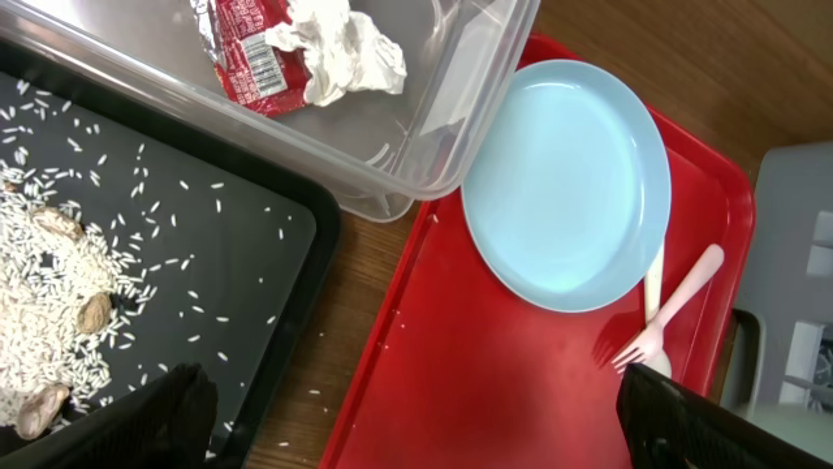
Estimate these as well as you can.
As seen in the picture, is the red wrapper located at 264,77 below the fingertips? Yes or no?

no

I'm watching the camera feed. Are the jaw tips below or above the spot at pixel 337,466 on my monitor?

above

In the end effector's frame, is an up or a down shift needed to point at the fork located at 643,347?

down

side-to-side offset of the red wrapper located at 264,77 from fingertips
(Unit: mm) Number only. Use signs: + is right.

-88

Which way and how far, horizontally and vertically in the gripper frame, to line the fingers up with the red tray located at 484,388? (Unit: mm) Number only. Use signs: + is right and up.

(+49, -162)

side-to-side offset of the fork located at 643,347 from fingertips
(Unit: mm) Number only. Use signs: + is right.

+177

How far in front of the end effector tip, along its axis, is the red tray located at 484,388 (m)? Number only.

0.16

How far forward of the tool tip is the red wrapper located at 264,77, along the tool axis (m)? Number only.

0.19

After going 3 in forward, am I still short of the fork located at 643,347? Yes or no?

yes

